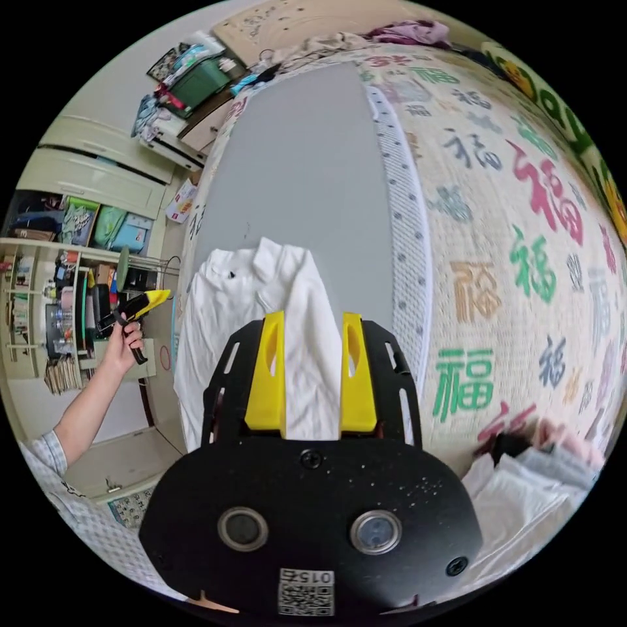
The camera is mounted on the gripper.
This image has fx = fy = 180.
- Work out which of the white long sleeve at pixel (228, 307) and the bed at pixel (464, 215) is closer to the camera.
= bed
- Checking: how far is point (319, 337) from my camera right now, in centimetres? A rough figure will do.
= 28
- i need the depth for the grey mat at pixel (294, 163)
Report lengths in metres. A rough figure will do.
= 0.31
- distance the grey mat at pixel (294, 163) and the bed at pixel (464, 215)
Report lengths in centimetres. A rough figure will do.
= 34
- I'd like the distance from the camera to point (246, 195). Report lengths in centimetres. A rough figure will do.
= 36
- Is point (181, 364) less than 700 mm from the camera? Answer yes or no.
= yes
